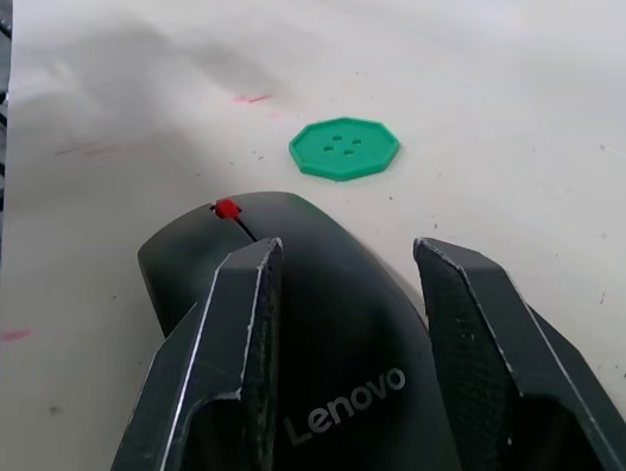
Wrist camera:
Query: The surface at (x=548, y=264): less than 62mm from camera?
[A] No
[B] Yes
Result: A
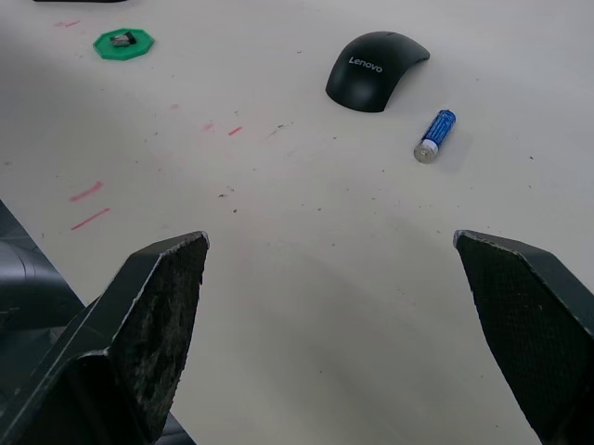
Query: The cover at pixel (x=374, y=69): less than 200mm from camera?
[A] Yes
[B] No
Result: B
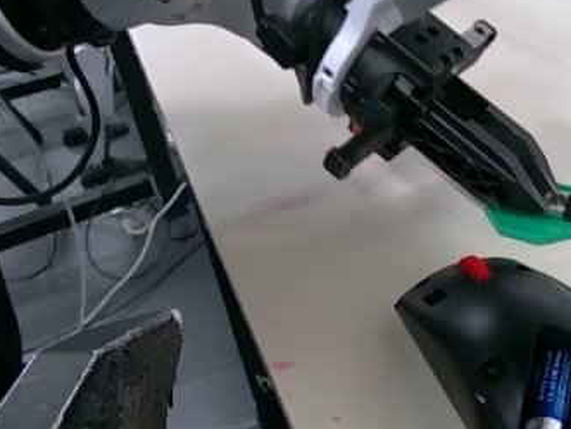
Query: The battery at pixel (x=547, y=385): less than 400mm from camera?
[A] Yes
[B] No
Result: A
